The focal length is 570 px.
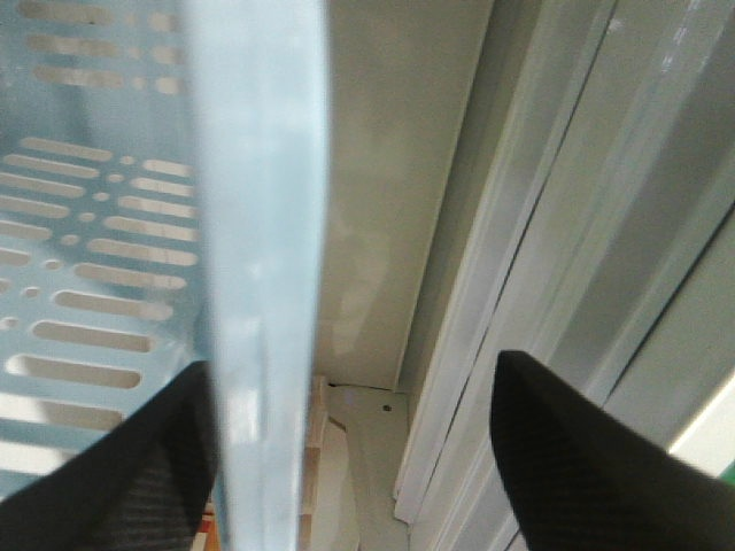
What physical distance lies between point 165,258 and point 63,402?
8.4 cm

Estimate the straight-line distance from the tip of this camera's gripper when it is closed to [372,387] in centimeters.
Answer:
58.2

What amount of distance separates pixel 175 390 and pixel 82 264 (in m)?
0.18

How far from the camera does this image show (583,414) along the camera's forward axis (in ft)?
0.30

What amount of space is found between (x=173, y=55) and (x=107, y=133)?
59mm

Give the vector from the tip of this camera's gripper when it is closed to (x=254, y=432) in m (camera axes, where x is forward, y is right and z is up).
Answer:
(-0.041, -0.014, 0.005)

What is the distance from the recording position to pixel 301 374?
7.5 centimetres

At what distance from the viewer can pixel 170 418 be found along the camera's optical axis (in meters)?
0.09

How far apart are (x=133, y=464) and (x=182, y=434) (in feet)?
0.05

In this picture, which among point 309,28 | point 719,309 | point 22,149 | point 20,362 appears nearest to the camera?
point 309,28

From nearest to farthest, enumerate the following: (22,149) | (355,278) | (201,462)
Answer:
(201,462) → (22,149) → (355,278)

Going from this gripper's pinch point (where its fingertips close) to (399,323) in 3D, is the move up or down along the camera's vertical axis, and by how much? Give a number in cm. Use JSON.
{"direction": "down", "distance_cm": 4.3}

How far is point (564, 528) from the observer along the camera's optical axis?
0.08 m

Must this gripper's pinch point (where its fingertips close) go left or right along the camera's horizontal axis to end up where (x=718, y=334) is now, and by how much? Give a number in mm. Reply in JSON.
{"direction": "right", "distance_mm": 78}

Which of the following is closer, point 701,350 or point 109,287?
point 701,350

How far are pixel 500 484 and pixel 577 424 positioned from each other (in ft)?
0.86

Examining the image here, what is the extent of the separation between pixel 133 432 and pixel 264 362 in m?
0.03

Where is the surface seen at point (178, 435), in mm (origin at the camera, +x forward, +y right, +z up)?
(90, -27, -28)

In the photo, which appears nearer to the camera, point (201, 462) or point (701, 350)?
point (201, 462)

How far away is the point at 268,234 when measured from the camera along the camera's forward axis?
66mm

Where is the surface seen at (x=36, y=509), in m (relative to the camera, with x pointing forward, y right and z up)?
(0.065, -0.036, -0.029)

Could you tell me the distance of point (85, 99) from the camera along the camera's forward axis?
0.31m

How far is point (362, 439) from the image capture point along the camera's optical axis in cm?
62.9

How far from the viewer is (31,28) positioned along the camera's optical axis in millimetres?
291

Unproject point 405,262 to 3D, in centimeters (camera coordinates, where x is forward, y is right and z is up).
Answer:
(56.2, 5.3, -0.7)

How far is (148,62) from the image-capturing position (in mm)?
302

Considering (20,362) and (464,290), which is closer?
(20,362)
